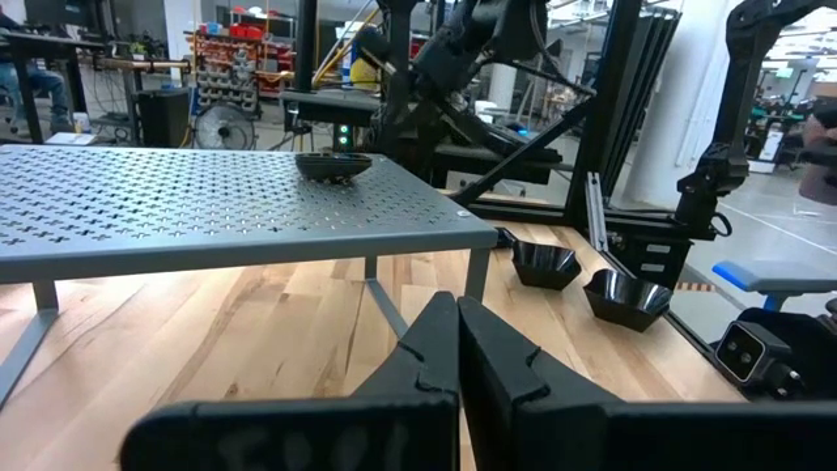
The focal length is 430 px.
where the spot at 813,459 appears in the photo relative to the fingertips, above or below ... Below.
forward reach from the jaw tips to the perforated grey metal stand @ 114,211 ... 12.9 centimeters.
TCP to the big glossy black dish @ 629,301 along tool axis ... 34.0 centimeters.
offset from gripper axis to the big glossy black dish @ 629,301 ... Right 23.0 centimeters / down 18.0 centimeters.
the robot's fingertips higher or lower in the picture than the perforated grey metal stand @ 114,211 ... Lower.
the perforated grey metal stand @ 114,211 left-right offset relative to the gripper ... Left 18.3 centimeters.
